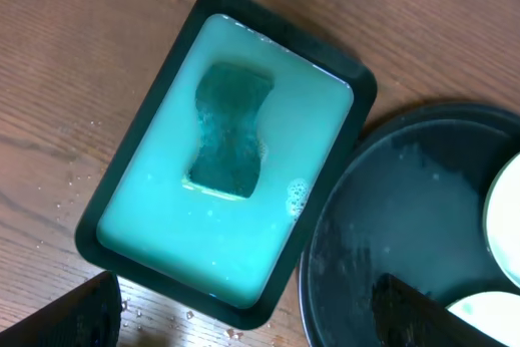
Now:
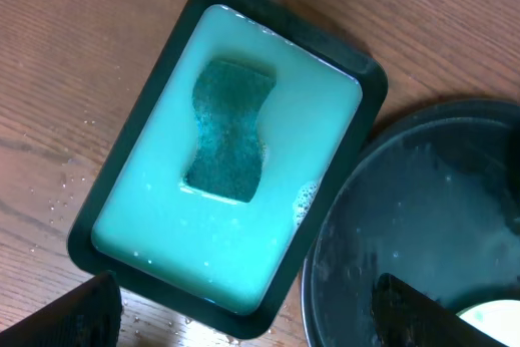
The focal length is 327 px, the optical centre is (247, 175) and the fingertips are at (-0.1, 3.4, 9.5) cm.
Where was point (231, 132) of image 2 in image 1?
[232, 131]
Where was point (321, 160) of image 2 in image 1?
[316, 159]
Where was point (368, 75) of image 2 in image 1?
[358, 80]
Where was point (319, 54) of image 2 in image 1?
[313, 60]
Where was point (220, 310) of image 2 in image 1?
[221, 304]
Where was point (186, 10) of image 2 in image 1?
[190, 19]
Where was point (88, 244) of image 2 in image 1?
[94, 239]
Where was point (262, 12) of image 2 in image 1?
[260, 21]
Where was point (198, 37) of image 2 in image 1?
[201, 43]
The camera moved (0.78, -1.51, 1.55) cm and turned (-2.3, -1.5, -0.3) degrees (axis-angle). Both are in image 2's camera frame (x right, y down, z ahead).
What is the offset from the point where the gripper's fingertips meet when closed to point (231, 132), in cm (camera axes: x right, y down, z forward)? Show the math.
Match in image 1: (232, 131)
Lens distortion: small
With the camera's turn undone = (232, 131) rotated by (2.3, 1.5, 0.3) degrees = (241, 118)
Parallax in y = 118 - 132 = -14 px
Pixels from centre = 118 - 175 = -57 px
Depth = (focal length * move down - pixels from centre * move ahead) / parallax = (327 * (-1.51) - (-57) * 1.55) / (-14) = (-493.77 - (-88.35)) / (-14) = -405.42 / (-14) = 29.0 cm
Right of the camera = (x - centre x) * depth / focal length = (231 - 247) * 29.0 / 327 = -1.4 cm
Down from the camera = (y - centre y) * depth / focal length = (132 - 175) * 29.0 / 327 = -3.8 cm
From the fingertips = (right, down, depth) - fingertips = (-1.4, -3.8, 29.0) - (-0.1, 3.4, 9.5) = (-1.3, -7.2, 19.5) cm
Between the fingers? no
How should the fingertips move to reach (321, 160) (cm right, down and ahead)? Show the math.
Match in image 1: (316, 159)
Lens distortion: small
With the camera's turn undone = (316, 159) rotated by (2.3, 1.5, 0.3) degrees = (325, 146)
Parallax in y = 146 - 160 = -14 px
Pixels from centre = 146 - 175 = -29 px
Depth = (focal length * move down - pixels from centre * move ahead) / parallax = (327 * (-1.51) - (-29) * 1.55) / (-14) = (-493.77 - (-44.95)) / (-14) = -448.82 / (-14) = 32.1 cm
Right of the camera = (x - centre x) * depth / focal length = (321 - 247) * 32.1 / 327 = 7.3 cm
Down from the camera = (y - centre y) * depth / focal length = (160 - 175) * 32.1 / 327 = -1.5 cm
From the fingertips = (right, down, depth) - fingertips = (7.3, -1.5, 32.1) - (-0.1, 3.4, 9.5) = (7.4, -4.9, 22.6) cm
Between the fingers? no
